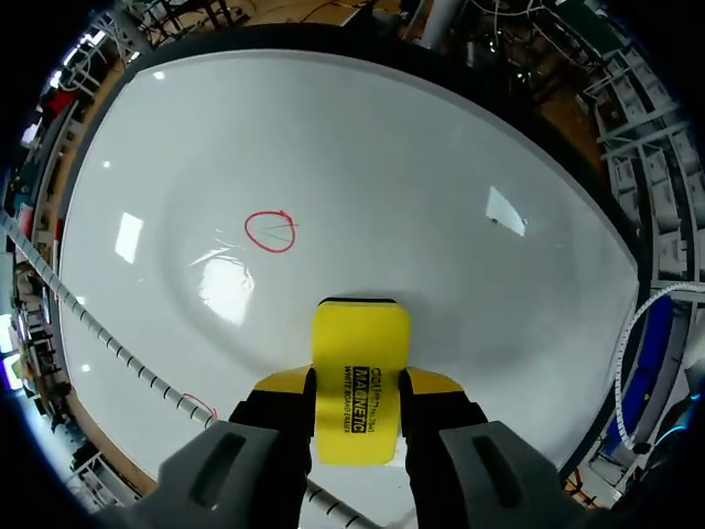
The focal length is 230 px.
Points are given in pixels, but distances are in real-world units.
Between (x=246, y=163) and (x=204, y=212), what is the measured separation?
1.75 inches

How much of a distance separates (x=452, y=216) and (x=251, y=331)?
0.490ft

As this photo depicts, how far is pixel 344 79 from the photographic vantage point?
13.6 cm

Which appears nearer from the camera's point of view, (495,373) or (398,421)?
(398,421)

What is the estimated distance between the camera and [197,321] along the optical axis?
13.3cm

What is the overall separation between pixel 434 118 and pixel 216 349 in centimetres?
22.9

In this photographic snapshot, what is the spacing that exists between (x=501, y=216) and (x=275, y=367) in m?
0.188

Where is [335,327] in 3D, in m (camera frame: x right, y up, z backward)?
(-0.011, -0.026, -0.104)

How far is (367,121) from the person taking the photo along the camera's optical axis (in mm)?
137

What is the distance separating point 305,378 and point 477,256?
0.416 ft

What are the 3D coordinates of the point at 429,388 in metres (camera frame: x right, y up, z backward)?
(0.028, -0.047, -0.080)

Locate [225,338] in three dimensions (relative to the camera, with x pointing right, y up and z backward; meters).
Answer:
(-0.090, -0.047, -0.134)

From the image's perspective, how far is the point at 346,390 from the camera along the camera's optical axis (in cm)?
10.3

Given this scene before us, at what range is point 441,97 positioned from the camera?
13.9cm

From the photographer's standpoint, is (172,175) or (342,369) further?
(172,175)

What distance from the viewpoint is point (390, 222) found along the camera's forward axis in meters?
0.138

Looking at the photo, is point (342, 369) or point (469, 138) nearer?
point (342, 369)

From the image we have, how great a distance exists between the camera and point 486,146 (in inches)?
5.55

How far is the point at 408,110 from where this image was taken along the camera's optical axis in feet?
0.453

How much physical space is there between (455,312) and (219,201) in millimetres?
174

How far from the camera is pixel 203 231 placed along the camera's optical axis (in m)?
0.132
